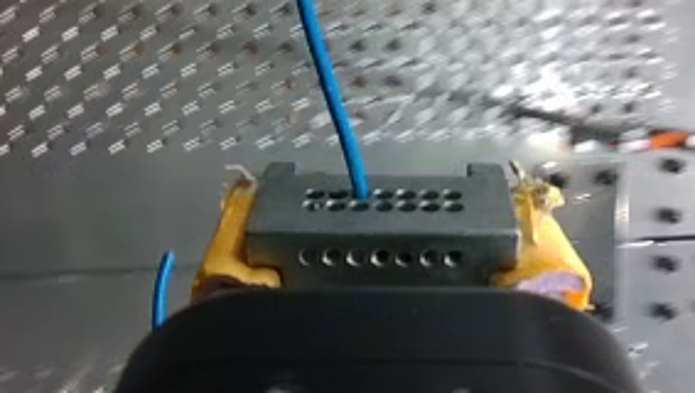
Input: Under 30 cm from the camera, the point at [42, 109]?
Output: No.
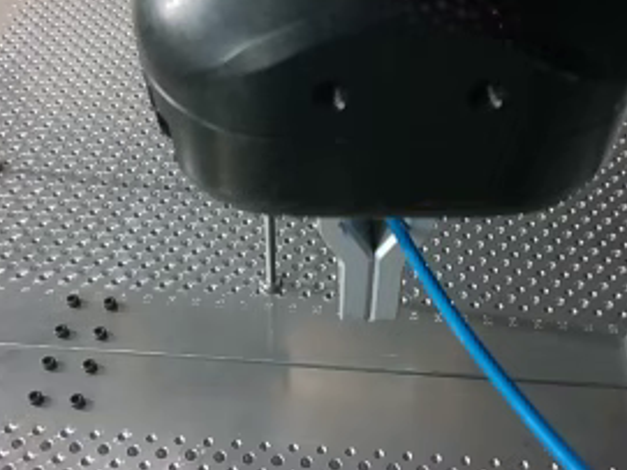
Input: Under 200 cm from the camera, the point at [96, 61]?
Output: Yes.
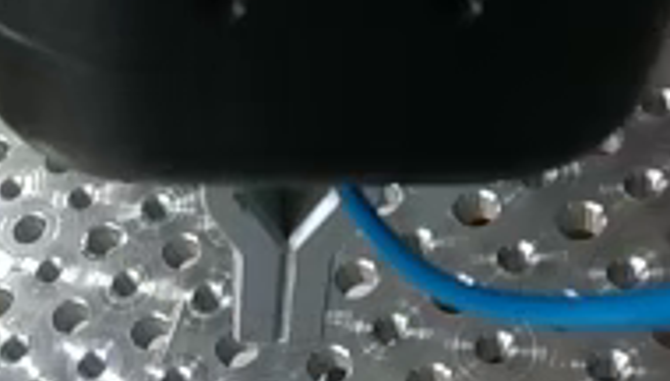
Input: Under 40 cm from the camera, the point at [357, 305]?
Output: Yes.
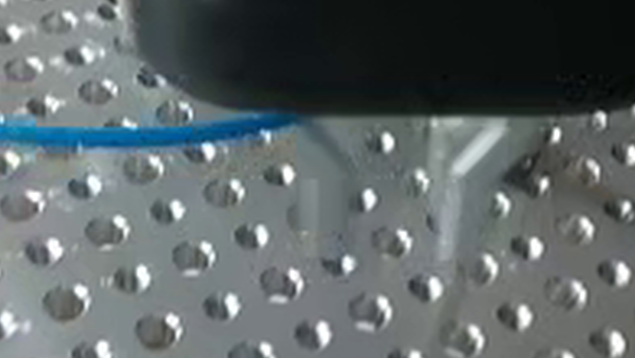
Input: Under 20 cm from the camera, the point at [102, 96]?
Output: No.
